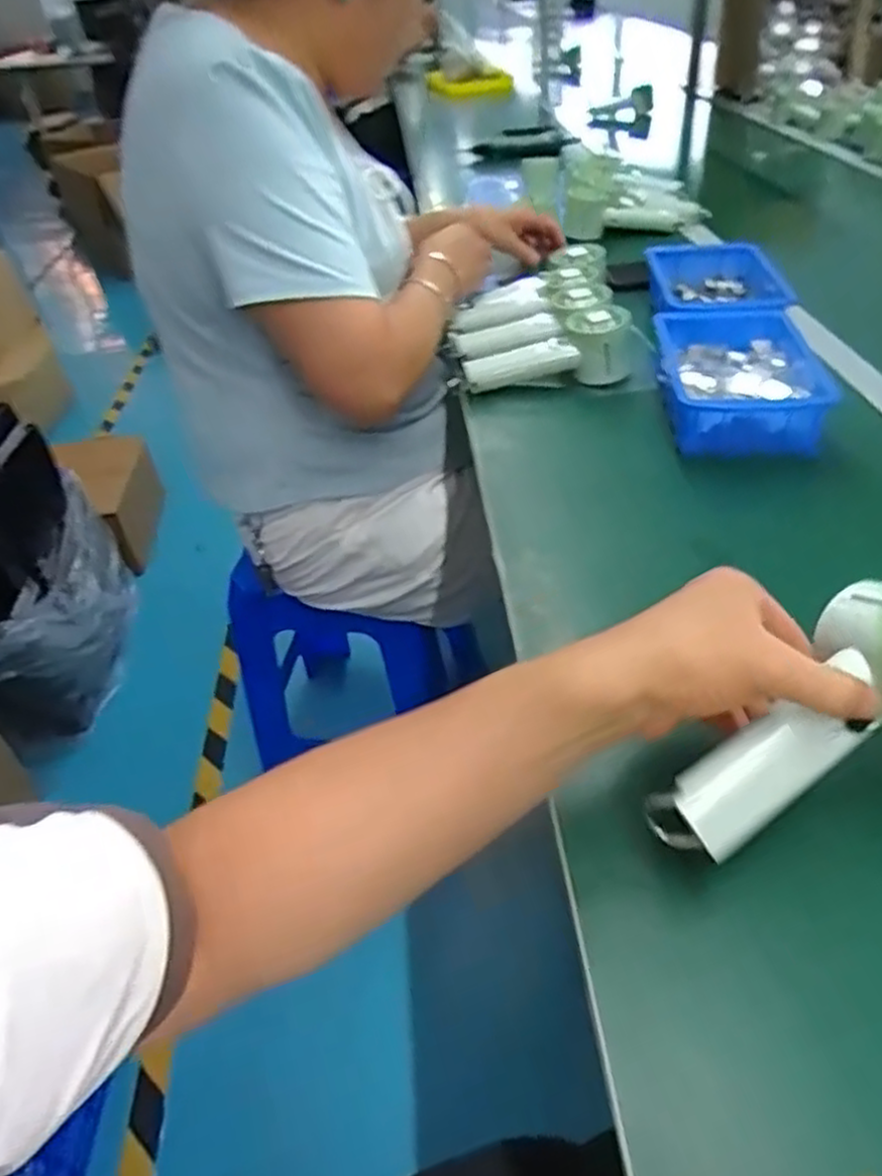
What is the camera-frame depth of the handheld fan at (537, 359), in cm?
79.4
